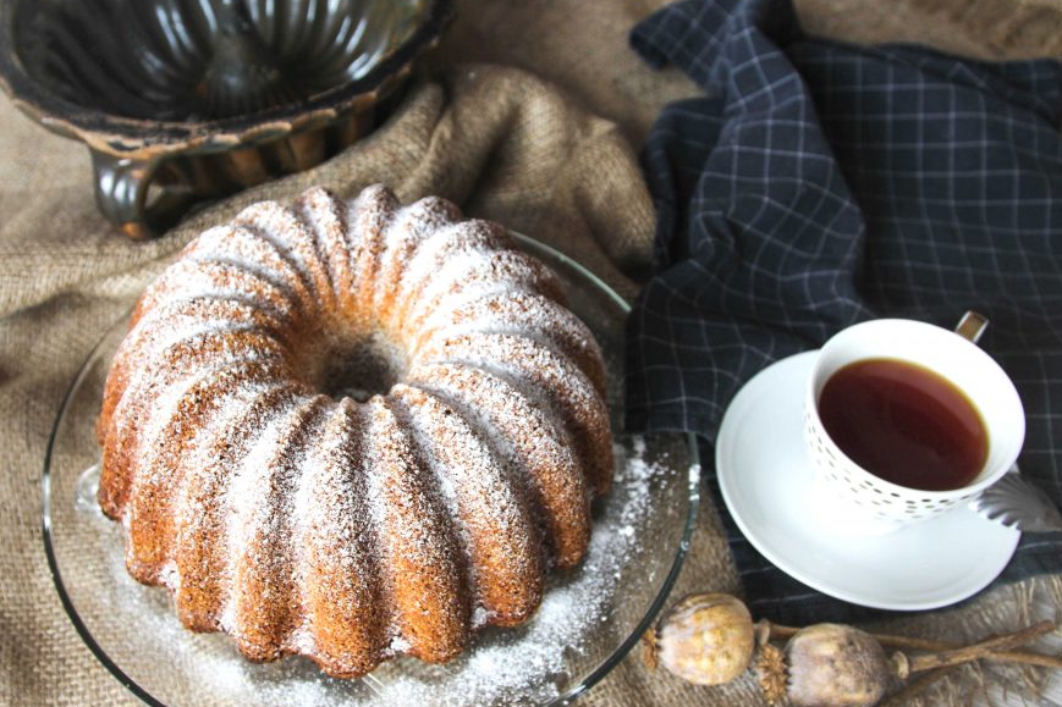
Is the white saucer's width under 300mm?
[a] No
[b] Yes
[b]
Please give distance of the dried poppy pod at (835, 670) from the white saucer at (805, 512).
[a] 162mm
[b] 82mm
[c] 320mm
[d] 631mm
[b]
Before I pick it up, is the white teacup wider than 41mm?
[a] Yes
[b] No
[a]
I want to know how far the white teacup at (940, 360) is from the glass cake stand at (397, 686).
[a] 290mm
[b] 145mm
[a]
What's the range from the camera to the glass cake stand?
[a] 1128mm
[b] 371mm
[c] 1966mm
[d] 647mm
[d]
